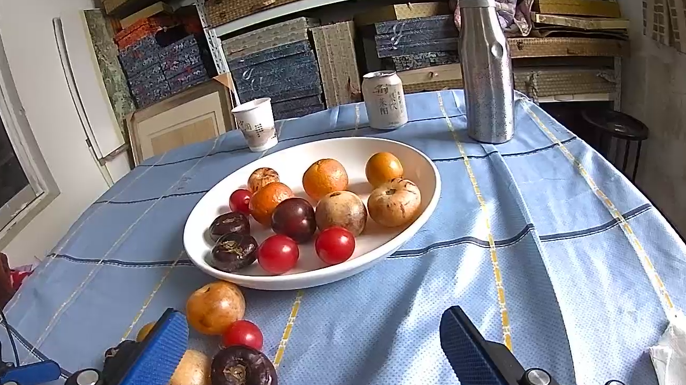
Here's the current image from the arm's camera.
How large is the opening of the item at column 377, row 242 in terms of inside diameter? approx. 24.9 centimetres
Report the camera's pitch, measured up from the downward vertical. approx. 61 deg
